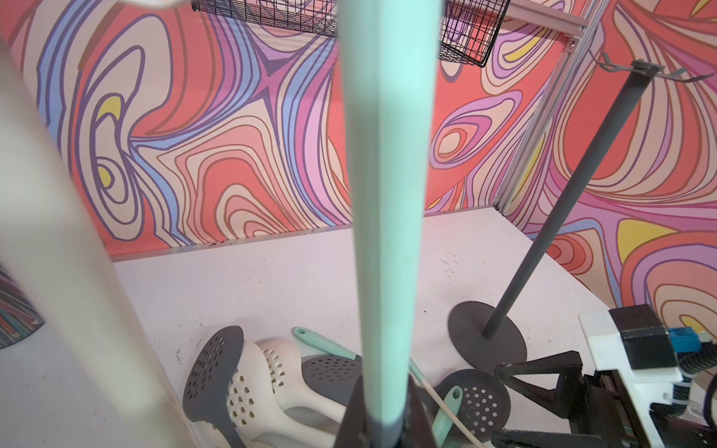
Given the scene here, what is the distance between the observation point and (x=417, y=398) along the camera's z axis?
0.257 ft

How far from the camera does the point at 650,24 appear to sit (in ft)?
1.754

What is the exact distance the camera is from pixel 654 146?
54.1 cm

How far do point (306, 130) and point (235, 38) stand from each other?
168 millimetres

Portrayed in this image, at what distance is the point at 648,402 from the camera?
0.193 m

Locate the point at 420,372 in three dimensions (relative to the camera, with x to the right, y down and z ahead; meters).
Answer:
(0.095, 0.210, 0.419)

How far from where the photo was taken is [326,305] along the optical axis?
0.501 meters

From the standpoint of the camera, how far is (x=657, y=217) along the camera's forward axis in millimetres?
543

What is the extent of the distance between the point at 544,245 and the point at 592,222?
43.9cm

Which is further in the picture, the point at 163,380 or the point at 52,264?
the point at 163,380

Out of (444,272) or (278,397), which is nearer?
(278,397)

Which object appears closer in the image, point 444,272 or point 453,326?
point 453,326

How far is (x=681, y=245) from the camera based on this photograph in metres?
0.514

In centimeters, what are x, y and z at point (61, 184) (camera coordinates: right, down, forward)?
(-6.9, -0.9, 7.2)

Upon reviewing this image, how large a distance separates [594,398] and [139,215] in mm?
676

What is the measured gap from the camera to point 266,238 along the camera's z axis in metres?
0.630

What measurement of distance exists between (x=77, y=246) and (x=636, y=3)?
2.979 feet
